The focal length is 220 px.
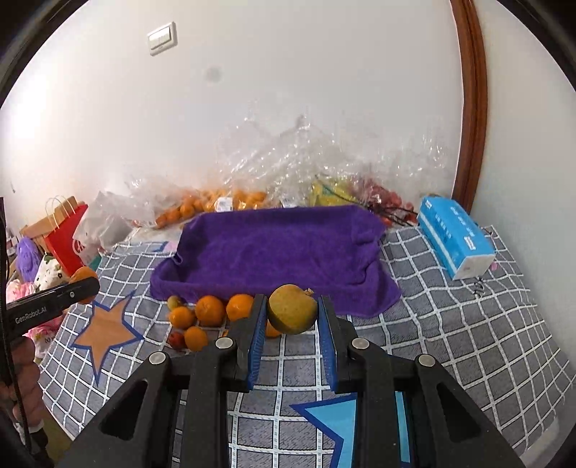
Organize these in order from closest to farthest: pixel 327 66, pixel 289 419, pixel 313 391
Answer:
pixel 289 419, pixel 313 391, pixel 327 66

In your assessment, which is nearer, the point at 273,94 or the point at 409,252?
the point at 409,252

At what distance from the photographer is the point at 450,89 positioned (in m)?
0.353

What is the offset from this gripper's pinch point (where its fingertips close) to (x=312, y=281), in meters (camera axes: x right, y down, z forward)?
(0.028, 0.017, 0.193)

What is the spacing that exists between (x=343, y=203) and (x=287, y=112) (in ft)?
0.827

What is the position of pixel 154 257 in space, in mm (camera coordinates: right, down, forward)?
(-297, 27, 410)

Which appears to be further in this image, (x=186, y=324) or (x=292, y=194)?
(x=292, y=194)

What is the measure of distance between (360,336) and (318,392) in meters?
0.083

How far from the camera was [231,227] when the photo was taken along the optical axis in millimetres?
446

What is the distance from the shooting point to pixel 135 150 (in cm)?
50.2

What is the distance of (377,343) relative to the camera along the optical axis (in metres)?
0.228

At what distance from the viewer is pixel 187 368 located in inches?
2.52

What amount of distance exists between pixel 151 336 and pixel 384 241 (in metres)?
0.414

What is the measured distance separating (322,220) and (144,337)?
37.6 centimetres

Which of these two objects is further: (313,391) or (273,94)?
(273,94)

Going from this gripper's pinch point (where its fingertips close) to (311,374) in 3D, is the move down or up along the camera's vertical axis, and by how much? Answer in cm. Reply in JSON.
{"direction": "down", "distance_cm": 10.7}

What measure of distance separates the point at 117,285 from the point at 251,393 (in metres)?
0.359

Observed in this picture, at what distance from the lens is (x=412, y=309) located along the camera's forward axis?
0.258m

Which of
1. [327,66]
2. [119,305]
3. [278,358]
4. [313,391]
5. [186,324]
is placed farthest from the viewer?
[327,66]

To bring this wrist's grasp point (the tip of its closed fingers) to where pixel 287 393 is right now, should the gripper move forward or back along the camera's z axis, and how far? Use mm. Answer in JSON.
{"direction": "forward", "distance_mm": 70}

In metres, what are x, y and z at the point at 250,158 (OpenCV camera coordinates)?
(-0.097, -0.199, 0.478)

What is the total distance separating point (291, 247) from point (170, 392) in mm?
341

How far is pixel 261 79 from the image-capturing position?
1.320ft

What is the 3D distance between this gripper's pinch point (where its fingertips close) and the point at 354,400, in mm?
148

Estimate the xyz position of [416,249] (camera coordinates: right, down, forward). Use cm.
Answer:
(21.4, 0.8, 34.0)

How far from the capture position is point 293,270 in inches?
13.61

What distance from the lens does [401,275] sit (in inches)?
12.39
